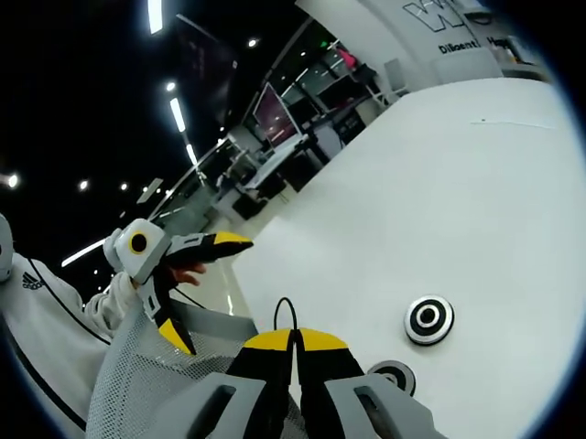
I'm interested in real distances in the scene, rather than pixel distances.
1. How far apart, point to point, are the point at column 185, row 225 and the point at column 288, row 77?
Just about 178.9in.
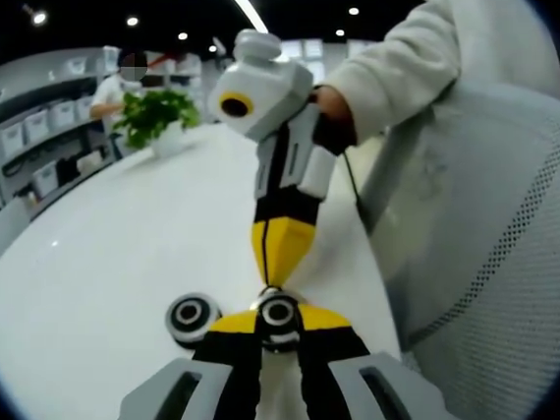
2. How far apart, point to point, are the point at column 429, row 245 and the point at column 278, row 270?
Just about 5.6in.
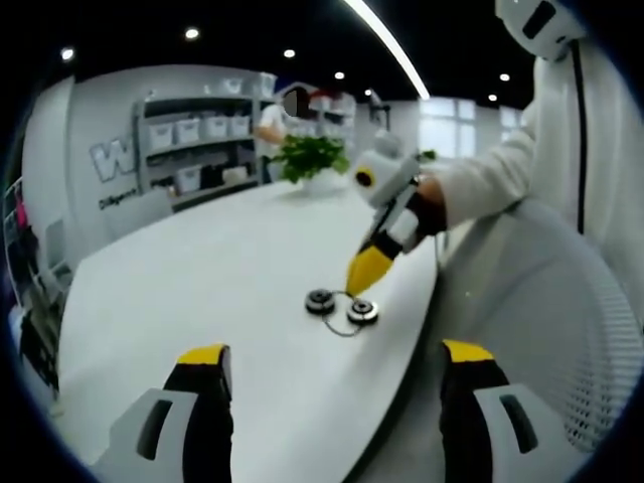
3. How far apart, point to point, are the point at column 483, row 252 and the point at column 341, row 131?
Just about 172.5in.
